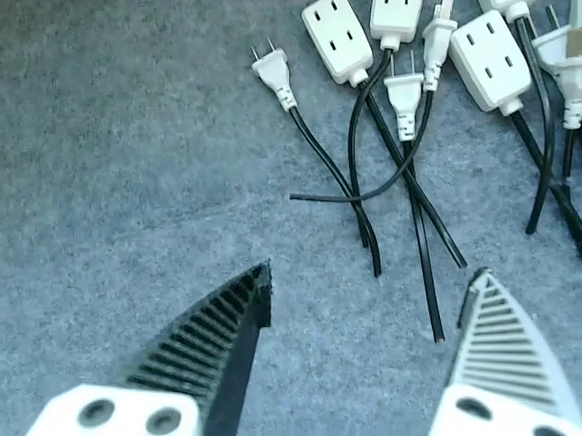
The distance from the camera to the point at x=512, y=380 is 3.2 inches.
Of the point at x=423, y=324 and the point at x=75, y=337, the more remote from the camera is the point at x=75, y=337.
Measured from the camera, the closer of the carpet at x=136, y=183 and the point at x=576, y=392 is the point at x=576, y=392.
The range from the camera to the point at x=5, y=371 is 13.5 inches.
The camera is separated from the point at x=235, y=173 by 11.7 inches.
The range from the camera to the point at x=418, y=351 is 10.4 inches.
